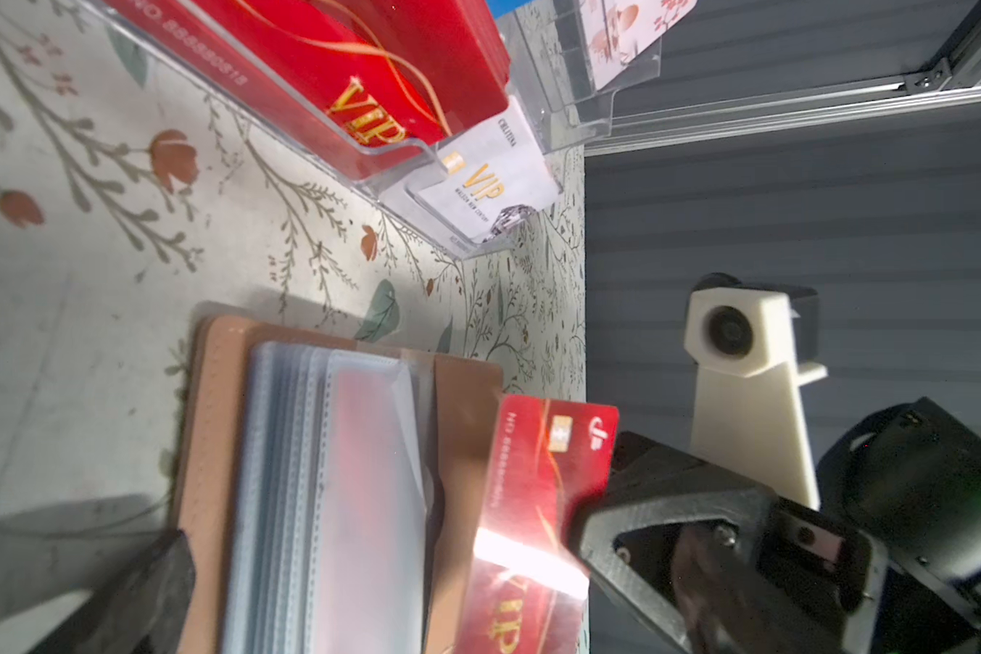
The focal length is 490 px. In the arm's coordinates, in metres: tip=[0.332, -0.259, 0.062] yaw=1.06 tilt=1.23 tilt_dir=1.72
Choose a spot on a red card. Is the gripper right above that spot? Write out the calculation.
Red card: at (532, 542)
Where the gripper would land: (269, 533)
Offset right in the image ≈ 0.076 m
Offset up in the image ≈ -0.019 m
Image right, in the arm's axes = (cos(yaw), sin(yaw)) = (cos(1.06), sin(1.06)) = (0.489, 0.872)
Image up, in the arm's axes = (-sin(yaw), cos(yaw)) = (-0.872, 0.489)
Move = offset right × image right + offset up × image up = 0.076 × (0.489, 0.872) + (-0.019) × (-0.872, 0.489) = (0.054, 0.057) m
Goal = tip + move = (0.332, -0.259) + (0.054, 0.057) = (0.386, -0.202) m
Distance to move = √(0.054² + 0.057²) = 0.079 m
Lined up (within 0.02 m)? 0.079 ≥ 0.02, so no
